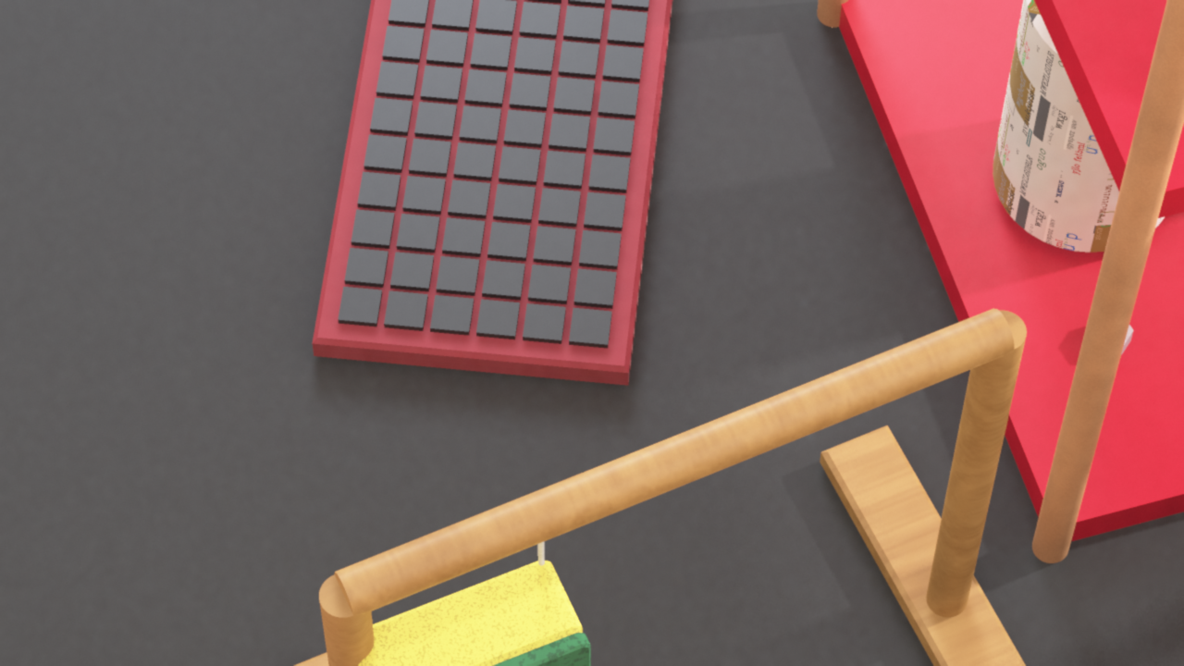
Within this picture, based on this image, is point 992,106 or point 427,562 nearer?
point 427,562

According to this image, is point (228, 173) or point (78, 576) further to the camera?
point (228, 173)

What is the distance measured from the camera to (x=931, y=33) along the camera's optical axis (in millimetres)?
1472

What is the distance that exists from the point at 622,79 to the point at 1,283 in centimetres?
27.6

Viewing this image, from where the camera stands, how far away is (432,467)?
4.530 ft

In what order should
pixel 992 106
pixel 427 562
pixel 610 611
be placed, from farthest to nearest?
1. pixel 992 106
2. pixel 610 611
3. pixel 427 562

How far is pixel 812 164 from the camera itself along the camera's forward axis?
145.7cm

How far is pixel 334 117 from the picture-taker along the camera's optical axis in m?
1.468

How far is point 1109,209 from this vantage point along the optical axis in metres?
1.381

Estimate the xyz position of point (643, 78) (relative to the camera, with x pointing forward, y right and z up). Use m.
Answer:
(1.463, 0.022, 0.109)

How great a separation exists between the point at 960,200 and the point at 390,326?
9.62 inches

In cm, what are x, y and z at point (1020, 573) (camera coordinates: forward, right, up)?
(135.7, 17.0, -9.6)

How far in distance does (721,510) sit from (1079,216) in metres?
0.188

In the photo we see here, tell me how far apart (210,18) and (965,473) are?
44.1 cm

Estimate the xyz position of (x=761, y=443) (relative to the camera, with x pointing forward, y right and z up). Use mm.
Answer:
(1136, 56, -37)

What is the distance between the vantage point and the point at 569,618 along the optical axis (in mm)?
1144

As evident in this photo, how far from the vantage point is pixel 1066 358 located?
1.389m

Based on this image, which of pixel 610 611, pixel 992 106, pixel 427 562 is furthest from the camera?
pixel 992 106

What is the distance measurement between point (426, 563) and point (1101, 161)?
1.246ft

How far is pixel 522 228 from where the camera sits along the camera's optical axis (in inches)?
55.89

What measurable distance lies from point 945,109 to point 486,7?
0.203 meters

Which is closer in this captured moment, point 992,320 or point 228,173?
point 992,320

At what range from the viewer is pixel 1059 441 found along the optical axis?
1.287 metres
